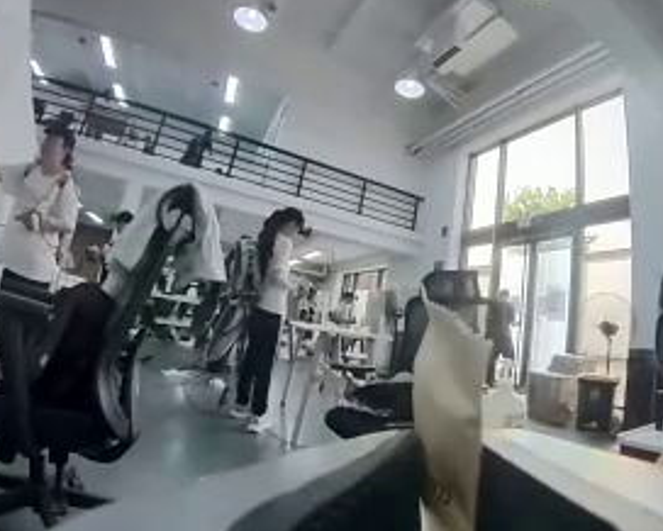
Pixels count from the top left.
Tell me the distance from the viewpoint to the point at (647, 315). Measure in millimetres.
2829 mm
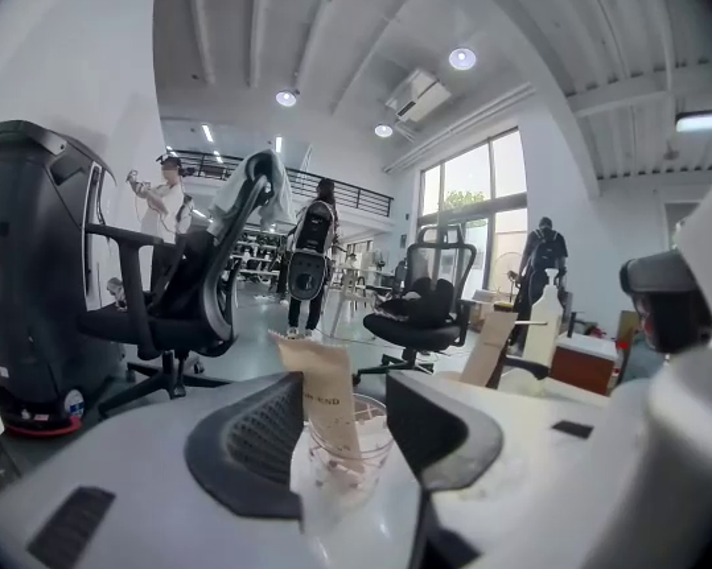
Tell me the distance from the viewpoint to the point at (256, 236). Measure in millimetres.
5083 mm
